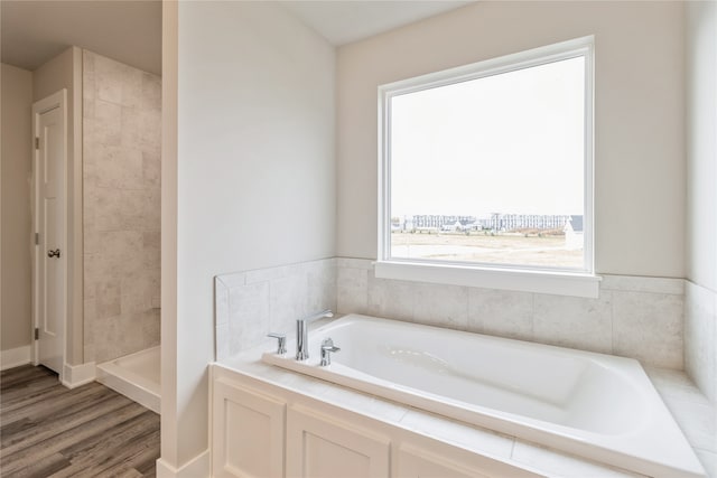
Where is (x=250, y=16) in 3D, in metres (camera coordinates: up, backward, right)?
(1.26, -1.88, -0.61)

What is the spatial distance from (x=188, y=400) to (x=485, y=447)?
4.34 ft

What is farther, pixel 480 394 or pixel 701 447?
pixel 480 394

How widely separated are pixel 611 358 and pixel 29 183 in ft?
14.7

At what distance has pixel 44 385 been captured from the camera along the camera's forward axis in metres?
2.52

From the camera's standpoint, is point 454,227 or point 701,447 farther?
point 454,227

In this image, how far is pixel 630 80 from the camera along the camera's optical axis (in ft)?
5.50

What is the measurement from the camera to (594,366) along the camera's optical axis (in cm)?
161

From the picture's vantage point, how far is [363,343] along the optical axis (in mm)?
2219

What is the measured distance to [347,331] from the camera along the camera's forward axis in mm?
2203

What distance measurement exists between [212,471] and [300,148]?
6.23ft

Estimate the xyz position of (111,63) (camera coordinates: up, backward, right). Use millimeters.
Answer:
(1445, -2723, -2030)

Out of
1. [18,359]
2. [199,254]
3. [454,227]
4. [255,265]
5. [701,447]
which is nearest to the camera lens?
[701,447]

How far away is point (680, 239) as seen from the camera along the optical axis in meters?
1.60

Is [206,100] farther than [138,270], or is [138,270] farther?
[138,270]

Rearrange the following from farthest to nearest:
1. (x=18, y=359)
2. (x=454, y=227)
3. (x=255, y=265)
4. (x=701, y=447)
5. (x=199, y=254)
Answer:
1. (x=18, y=359)
2. (x=454, y=227)
3. (x=255, y=265)
4. (x=199, y=254)
5. (x=701, y=447)

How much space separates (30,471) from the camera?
1624 millimetres

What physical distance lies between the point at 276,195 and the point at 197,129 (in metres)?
0.59

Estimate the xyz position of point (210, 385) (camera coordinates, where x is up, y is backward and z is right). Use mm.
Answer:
(-733, -1655, -742)

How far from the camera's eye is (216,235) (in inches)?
66.7

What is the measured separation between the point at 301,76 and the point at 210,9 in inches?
27.9

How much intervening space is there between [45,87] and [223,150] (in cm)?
236

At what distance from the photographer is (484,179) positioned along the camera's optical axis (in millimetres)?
2156
